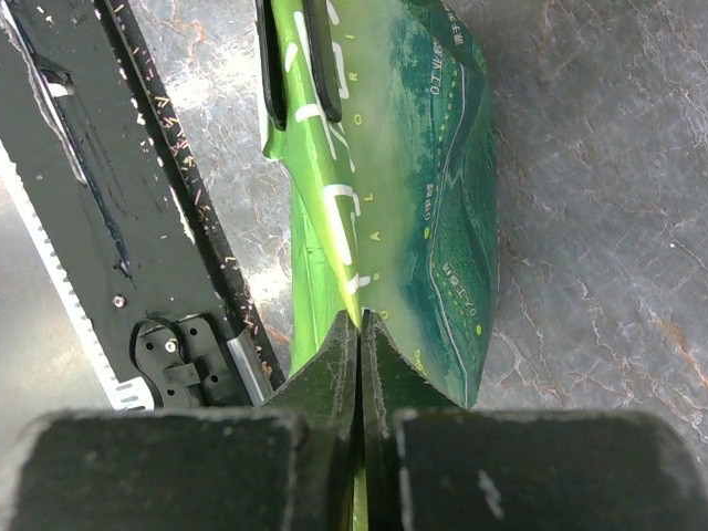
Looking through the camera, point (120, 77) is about 34.0cm away.
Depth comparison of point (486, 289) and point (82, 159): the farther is point (82, 159).
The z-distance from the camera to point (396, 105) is 17.2cm.
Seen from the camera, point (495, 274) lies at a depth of 24.6cm.
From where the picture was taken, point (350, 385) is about 9.0cm away.
